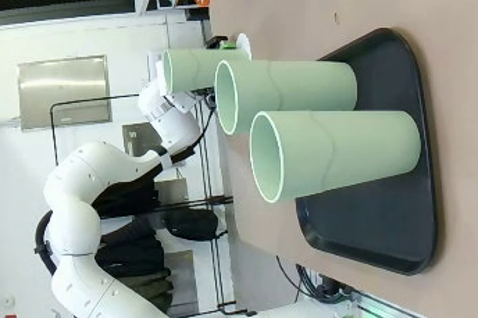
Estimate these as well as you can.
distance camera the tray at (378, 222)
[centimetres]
57 centimetres or so.

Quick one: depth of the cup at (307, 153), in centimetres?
Maybe 44 centimetres.

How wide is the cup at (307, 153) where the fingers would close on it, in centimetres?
Close to 7 centimetres.

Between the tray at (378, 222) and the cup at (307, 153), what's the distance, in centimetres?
About 20 centimetres, straight-line.

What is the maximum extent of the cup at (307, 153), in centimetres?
My estimate is 17 centimetres.

